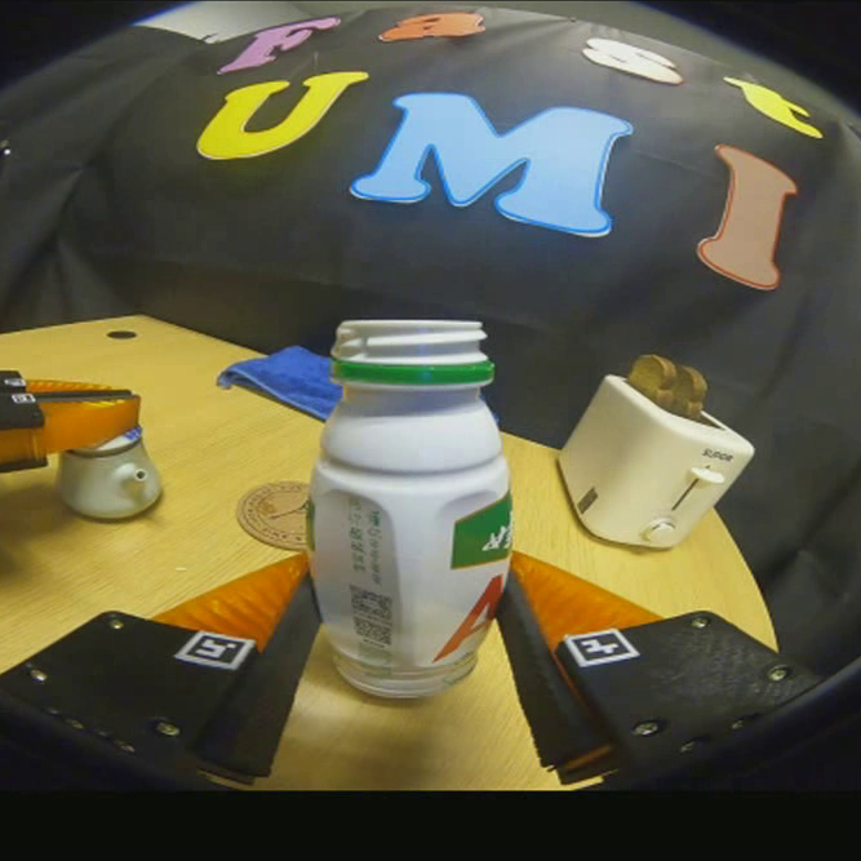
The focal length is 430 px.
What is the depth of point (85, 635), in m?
0.06
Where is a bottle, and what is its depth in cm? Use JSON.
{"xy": [411, 478], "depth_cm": 9.4}
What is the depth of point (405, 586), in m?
0.10
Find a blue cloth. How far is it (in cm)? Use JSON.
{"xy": [262, 372], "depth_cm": 50.2}
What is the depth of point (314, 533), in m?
0.11
